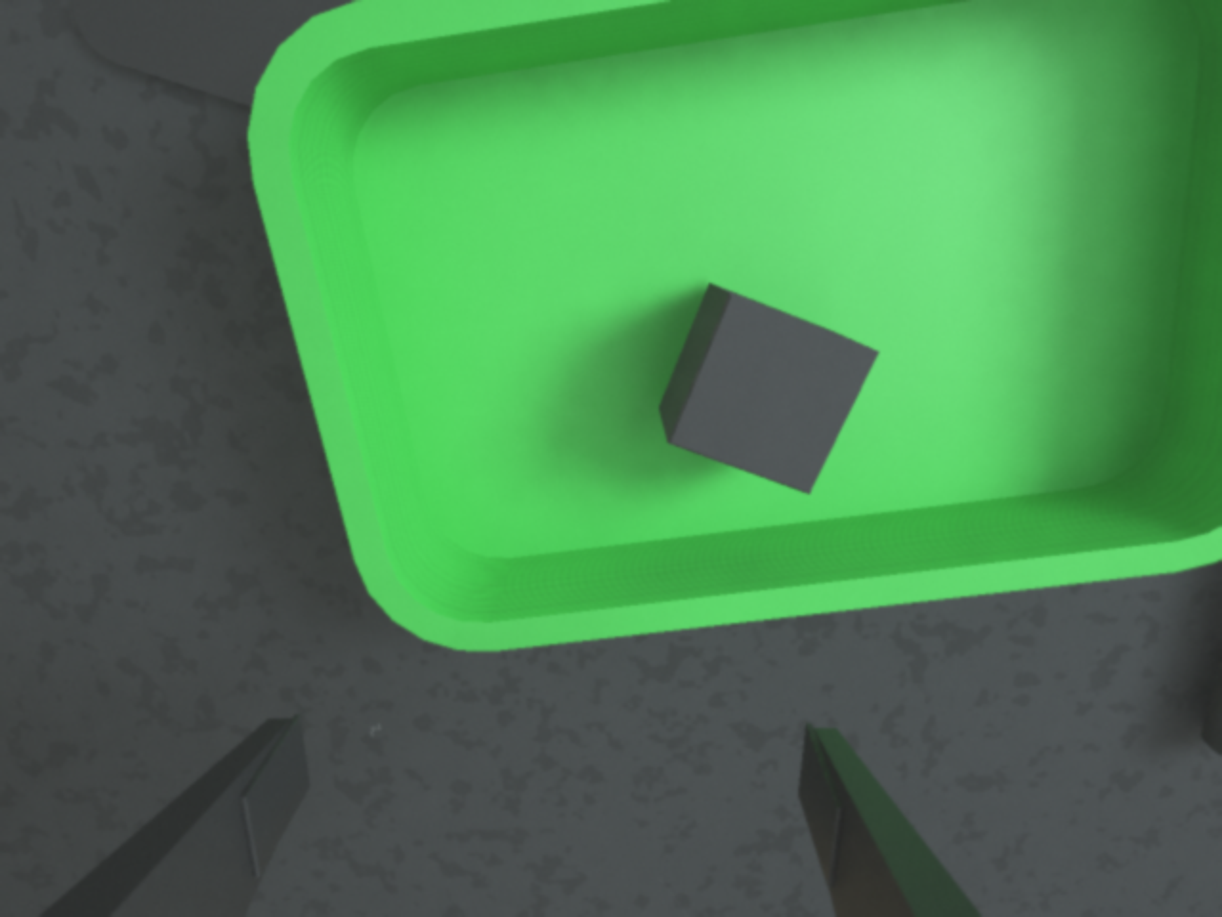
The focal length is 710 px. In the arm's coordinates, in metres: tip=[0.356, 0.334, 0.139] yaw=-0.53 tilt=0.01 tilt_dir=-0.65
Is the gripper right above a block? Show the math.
Block: at (762, 388)
Going straight down, the gripper lands at: (578, 542)
Gap right in the image ~ 0.042 m
Gap up in the image ~ 0.053 m
Image right, in the arm's axes = (cos(yaw), sin(yaw)) = (cos(-0.53), sin(-0.53)) = (0.863, -0.506)
Image up, in the arm's axes = (-sin(yaw), cos(yaw)) = (0.506, 0.863)
Move = gap right * image right + gap up * image up = 0.042 * (0.863, -0.506) + 0.053 * (0.506, 0.863) = (0.063, 0.024) m
Goal = tip + move = (0.356, 0.334) + (0.063, 0.024) = (0.419, 0.358) m
Distance to move = sqrt(0.063**2 + 0.024**2) = 0.067 m
Lined up (within 0.02 m)? 0.067 >= 0.02, so no
